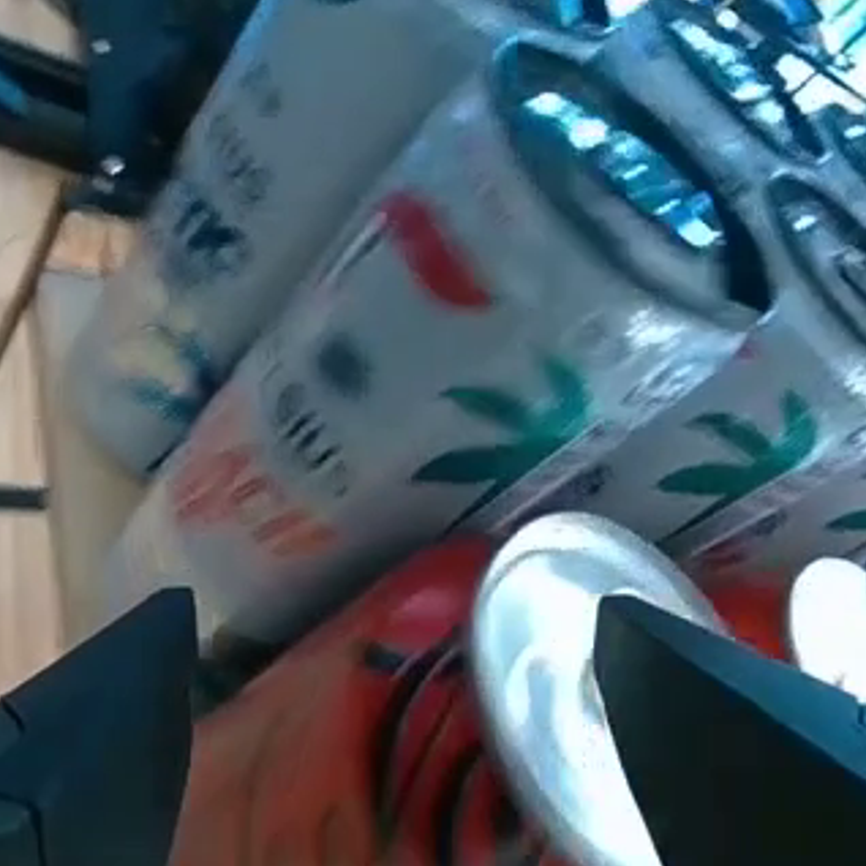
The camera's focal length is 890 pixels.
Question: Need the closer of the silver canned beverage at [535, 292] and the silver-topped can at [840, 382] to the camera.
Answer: the silver canned beverage

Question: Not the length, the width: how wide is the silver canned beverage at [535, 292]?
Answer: 51mm

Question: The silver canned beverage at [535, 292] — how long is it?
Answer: 115mm

